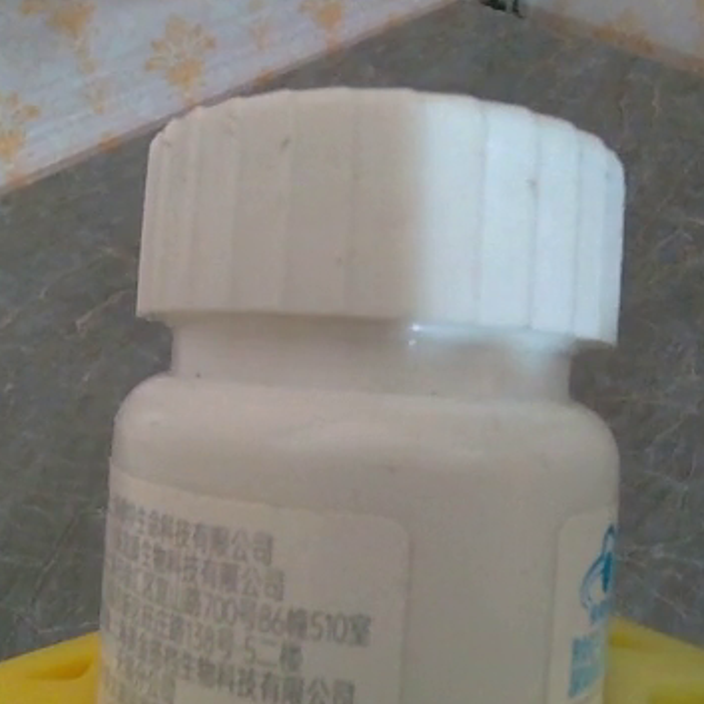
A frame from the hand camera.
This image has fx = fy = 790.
Roughly how long would you say the ribbed white cap at (338, 202) is? Answer: 3.8 centimeters
Need depth of the ribbed white cap at (338, 202) from the camera. Answer: 5.3 centimeters
Tell me the width of the ribbed white cap at (338, 202) in the real world. Answer: 1.6 centimeters
